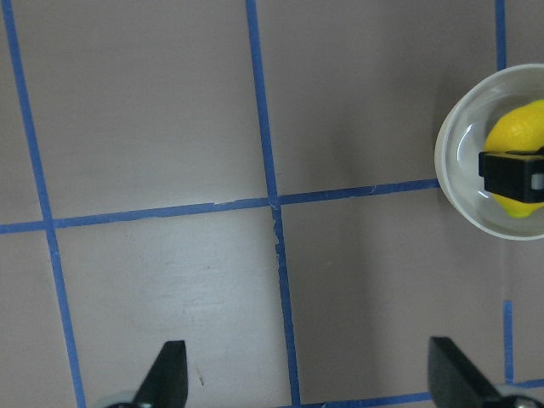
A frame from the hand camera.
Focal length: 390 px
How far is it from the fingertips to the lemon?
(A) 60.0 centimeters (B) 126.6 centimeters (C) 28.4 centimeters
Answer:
C
